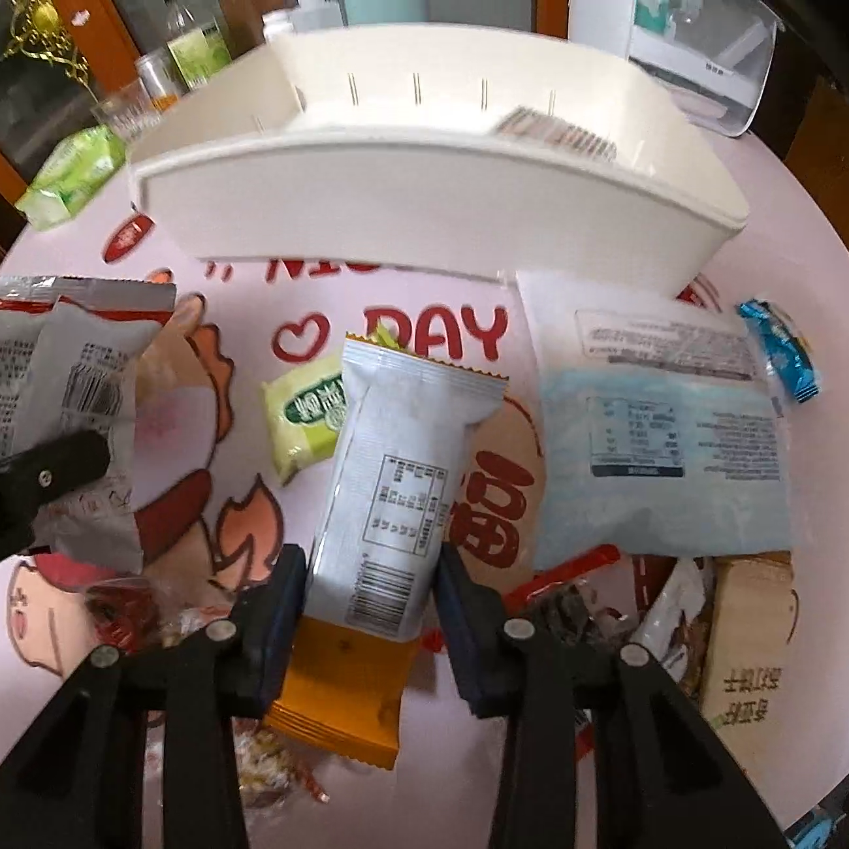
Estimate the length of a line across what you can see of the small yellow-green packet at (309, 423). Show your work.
Actual span: about 4.1 cm
Opposite edges: (300, 365), (315, 462)
Span in pixels = sqrt((315 - 300)^2 + (462 - 365)^2) = 98 px
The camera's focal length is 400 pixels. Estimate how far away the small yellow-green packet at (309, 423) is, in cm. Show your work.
Depth = focal length * actual span / span in pixels = 400 * 4.1 / 98 = 16.7 cm
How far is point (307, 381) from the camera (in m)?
0.161
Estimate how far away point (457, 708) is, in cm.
12.8
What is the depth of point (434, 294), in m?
0.185
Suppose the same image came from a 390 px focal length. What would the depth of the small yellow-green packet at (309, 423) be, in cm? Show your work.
Depth = focal length * actual span / span in pixels = 390 * 4.1 / 98 = 16.3 cm
